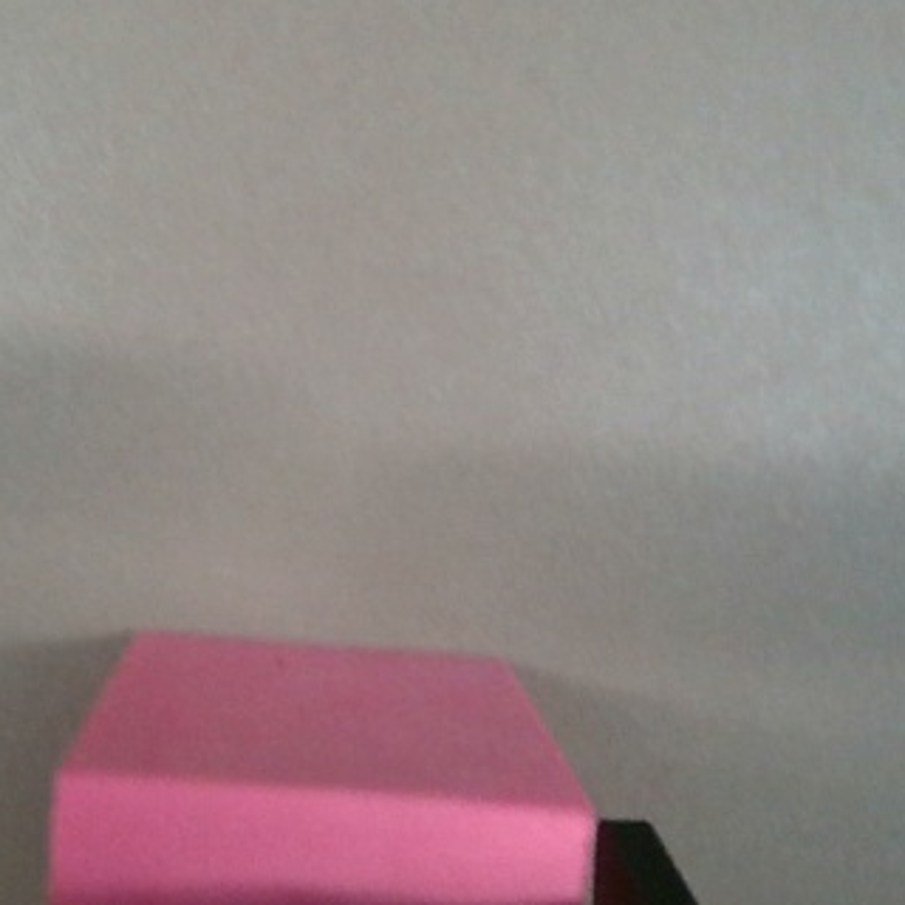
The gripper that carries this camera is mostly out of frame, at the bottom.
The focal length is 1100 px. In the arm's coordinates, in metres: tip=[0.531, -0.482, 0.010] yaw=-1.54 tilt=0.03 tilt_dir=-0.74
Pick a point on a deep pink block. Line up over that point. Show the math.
Deep pink block: pixel (318, 892)
Going straight down, the gripper lands at: (273, 876)
Error right in the picture ≈ 0.008 m
Error up in the picture ≈ 0.018 m
Picture right, in the arm's axes = (cos(yaw), sin(yaw)) = (cos(-1.54), sin(-1.54)) = (0.031, -1.000)
Picture up, in the arm's axes = (-sin(yaw), cos(yaw)) = (1.000, 0.031)
Move = error right × picture right + error up × picture up = 0.008 × (0.031, -1.000) + 0.018 × (1.000, 0.031) = (0.018, -0.007) m
New position = tip + move = (0.531, -0.482) + (0.018, -0.007) = (0.549, -0.489) m
Length of the move = √(0.018² + (-0.007)²) = 0.019 m
Lined up before moving (within 0.02 m)? 0.019 < 0.02, so yes
